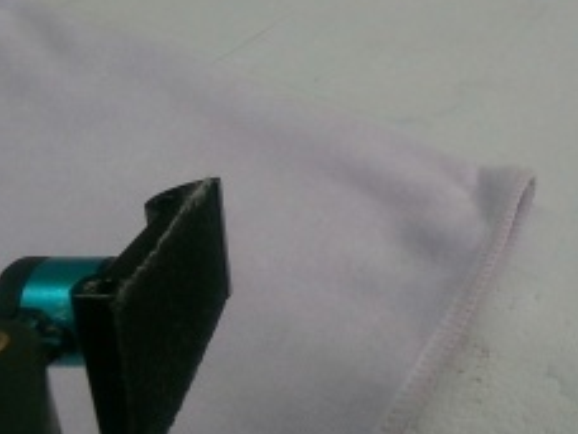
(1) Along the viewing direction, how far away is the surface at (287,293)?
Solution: 7.8 inches.
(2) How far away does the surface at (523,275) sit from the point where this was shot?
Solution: 7.4 inches.
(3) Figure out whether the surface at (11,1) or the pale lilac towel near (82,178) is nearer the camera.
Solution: The pale lilac towel near (82,178).
